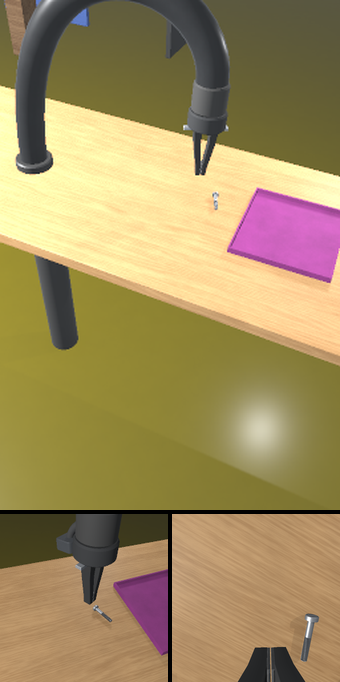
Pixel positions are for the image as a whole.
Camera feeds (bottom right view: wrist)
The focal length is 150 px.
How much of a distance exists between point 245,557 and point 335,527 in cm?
10.3

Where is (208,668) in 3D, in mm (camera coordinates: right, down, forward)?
(-60, 91, 203)

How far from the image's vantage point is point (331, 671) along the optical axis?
18.3cm

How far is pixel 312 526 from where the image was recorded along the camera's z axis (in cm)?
15.9

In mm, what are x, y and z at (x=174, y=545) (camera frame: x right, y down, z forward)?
(-91, -59, 182)

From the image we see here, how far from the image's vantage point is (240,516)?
0.167 m

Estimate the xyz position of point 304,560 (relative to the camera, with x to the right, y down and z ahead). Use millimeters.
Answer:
(54, -42, 166)

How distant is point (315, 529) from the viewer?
0.159m

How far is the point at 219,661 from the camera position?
0.656 feet

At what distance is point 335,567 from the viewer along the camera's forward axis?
162 millimetres

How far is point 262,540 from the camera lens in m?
0.168

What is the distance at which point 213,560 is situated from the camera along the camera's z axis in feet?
0.587

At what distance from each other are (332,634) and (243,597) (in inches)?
4.51

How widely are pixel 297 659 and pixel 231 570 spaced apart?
13.5 centimetres

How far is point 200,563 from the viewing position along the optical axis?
0.182 meters
